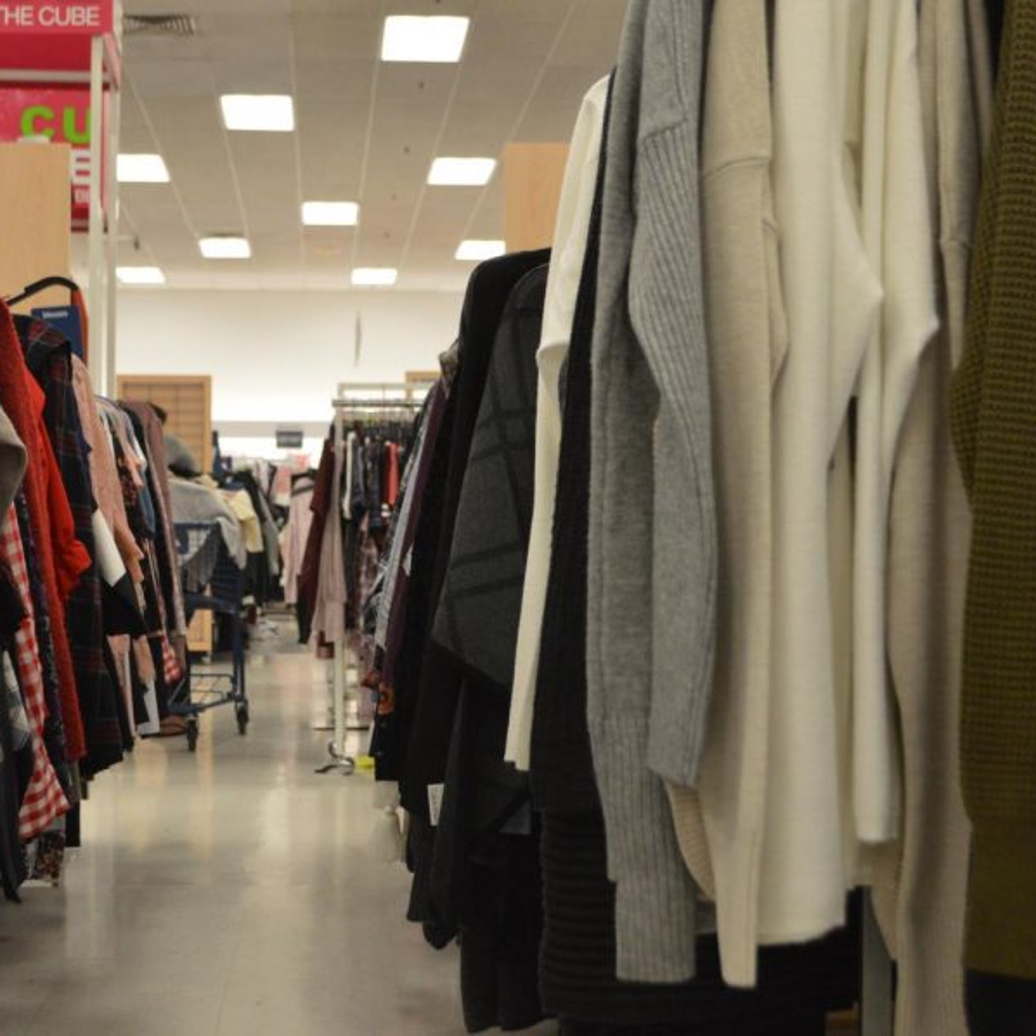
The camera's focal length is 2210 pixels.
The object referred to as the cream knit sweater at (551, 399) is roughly 0.68 meters long.
